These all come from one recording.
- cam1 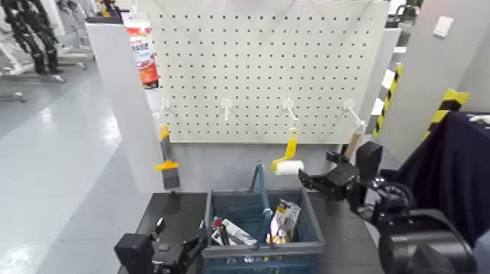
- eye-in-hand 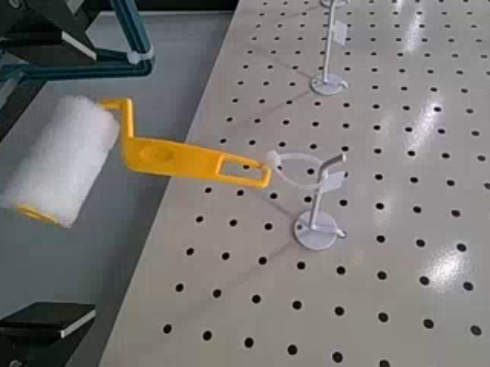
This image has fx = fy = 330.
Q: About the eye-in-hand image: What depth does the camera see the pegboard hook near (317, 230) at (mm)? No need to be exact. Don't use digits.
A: Two hundred fifty-four millimetres
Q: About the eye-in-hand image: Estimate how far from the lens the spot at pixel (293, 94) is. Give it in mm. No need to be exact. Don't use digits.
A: Three hundred forty-nine millimetres
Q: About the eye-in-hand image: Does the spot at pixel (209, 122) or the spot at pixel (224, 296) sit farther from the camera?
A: The spot at pixel (209, 122)
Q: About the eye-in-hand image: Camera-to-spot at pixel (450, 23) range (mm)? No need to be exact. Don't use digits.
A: Three hundred eighty-seven millimetres
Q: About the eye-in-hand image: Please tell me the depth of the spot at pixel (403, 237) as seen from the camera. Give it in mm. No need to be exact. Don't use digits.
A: Two hundred forty-five millimetres
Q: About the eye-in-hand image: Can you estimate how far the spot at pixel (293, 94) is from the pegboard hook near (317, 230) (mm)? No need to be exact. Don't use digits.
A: One hundred sixty-two millimetres
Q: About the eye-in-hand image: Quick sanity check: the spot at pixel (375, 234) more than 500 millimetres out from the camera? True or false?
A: False
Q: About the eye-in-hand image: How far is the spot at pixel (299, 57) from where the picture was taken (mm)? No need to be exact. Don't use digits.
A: Three hundred eighty-four millimetres
